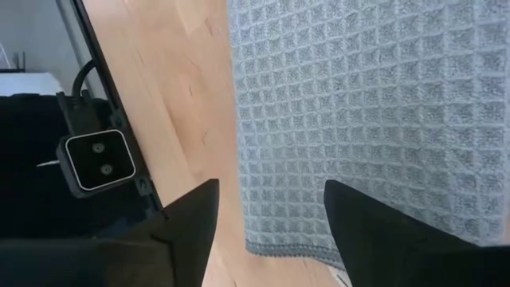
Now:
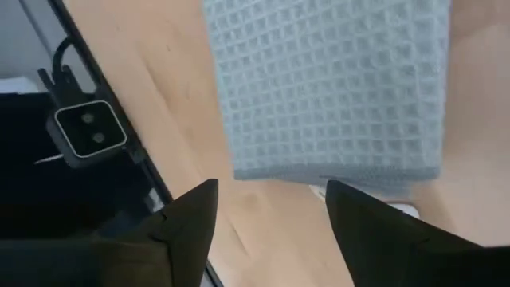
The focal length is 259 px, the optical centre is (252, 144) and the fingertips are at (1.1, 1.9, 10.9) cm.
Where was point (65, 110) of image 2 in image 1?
[77, 138]
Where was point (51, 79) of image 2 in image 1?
[68, 103]
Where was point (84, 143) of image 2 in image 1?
[90, 174]
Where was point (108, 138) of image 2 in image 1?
[116, 170]
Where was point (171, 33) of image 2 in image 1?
[196, 76]
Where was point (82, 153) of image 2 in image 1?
[87, 185]
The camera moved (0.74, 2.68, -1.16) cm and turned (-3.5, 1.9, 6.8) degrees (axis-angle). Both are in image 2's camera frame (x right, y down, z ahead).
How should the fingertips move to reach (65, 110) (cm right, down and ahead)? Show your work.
Match in image 1: (77, 138)
Lens distortion: small
With the camera's turn undone = (77, 138) rotated by (3.5, -1.9, -6.8) degrees = (64, 144)
Disparity in y = 144 - 110 = 34 px
Pixels from centre = 144 - 144 = 0 px
Depth = (focal length * move down - pixels from centre * move ahead) / disparity = (259 * 2.68 - 0 * (-1.16)) / 34 = (694.12 - 0) / 34 = 694.12 / 34 = 20.4 cm
Right of the camera: about -14.9 cm
Down from the camera: about -2.7 cm
From the fingertips = (right, down, depth) - fingertips = (-14.9, -2.7, 20.4) - (1.1, 1.9, 10.9) = (-16.0, -4.6, 9.5) cm
Between the fingers? no
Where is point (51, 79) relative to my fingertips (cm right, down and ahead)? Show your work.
Match in image 1: (68, 103)
Lens distortion: small
With the camera's turn undone = (68, 103) rotated by (3.5, -1.9, -6.8) degrees = (48, 109)
Disparity in y = 109 - 79 = 30 px
Pixels from centre = 109 - 144 = -35 px
Depth = (focal length * move down - pixels from centre * move ahead) / disparity = (259 * 2.68 - (-35) * (-1.16)) / 30 = (694.12 - 40.6) / 30 = 653.52 / 30 = 21.8 cm
Right of the camera: about -17.2 cm
Down from the camera: about -5.6 cm
From the fingertips = (right, down, depth) - fingertips = (-17.2, -5.6, 21.8) - (1.1, 1.9, 10.9) = (-18.3, -7.5, 10.9) cm
Between the fingers? no
